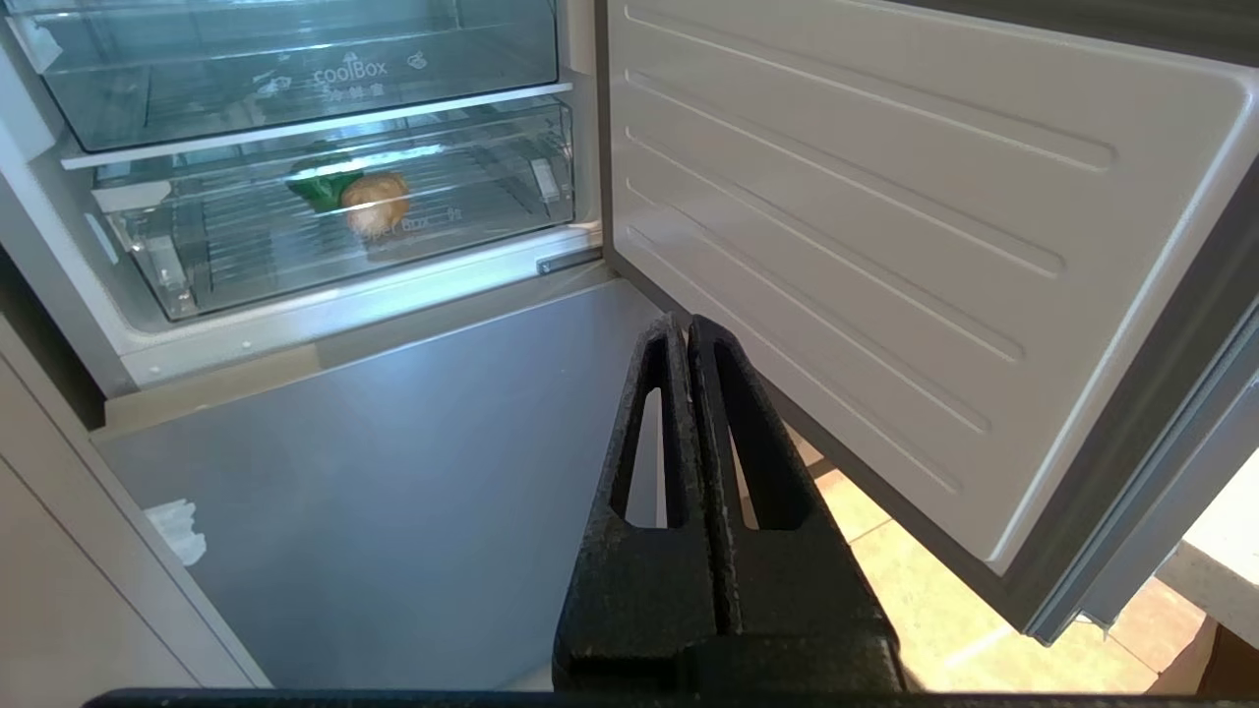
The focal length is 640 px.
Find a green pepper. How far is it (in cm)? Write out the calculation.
Location: (321, 188)
Opposite edges: (306, 200), (342, 156)
Span in the image = √((342 − 306)² + (200 − 156)²) = 57 px
Physical span ≈ 5.9 cm
Depth = focal length × physical span / span in the image = 640 × 5.9 / 57 = 66.2 cm
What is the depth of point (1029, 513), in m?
0.38
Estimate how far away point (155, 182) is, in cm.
57.0
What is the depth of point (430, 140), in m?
0.68
